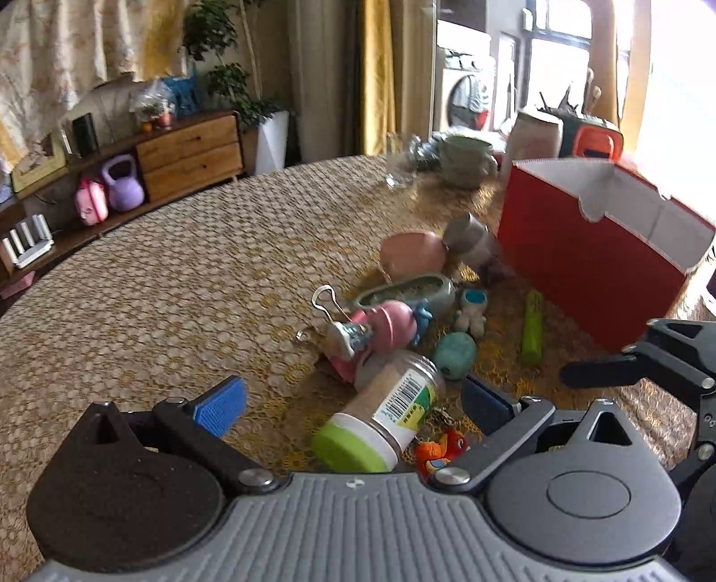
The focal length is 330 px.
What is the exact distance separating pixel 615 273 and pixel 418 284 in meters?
0.173

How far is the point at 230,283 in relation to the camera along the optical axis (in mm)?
322

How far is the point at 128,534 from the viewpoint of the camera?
1.40 inches

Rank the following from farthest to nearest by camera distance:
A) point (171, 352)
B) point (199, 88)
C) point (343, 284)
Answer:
point (199, 88)
point (343, 284)
point (171, 352)

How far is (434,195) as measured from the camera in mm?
475

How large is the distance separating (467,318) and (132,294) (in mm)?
337

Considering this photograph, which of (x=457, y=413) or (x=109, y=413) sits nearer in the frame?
(x=109, y=413)

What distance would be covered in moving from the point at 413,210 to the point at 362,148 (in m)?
1.342

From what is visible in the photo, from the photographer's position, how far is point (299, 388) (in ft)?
0.748

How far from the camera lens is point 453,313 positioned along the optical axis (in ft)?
0.926

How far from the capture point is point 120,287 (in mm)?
321

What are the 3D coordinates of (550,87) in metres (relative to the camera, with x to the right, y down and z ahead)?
(1.635, -1.750, 2.039)

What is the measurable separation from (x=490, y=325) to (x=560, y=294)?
8.8 centimetres

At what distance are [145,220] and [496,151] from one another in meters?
0.607

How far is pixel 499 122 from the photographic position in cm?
223.2

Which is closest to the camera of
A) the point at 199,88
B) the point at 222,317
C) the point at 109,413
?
the point at 109,413

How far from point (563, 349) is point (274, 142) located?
167.1cm

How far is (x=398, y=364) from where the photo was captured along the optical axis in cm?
19.5

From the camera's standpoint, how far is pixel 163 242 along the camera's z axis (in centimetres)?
39.1

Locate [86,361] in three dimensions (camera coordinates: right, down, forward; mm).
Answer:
(-253, 60, 238)

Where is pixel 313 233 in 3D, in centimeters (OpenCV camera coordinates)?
(-4.9, -7.5, 39.0)

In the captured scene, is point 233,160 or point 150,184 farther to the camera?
point 233,160

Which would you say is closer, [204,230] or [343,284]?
[343,284]
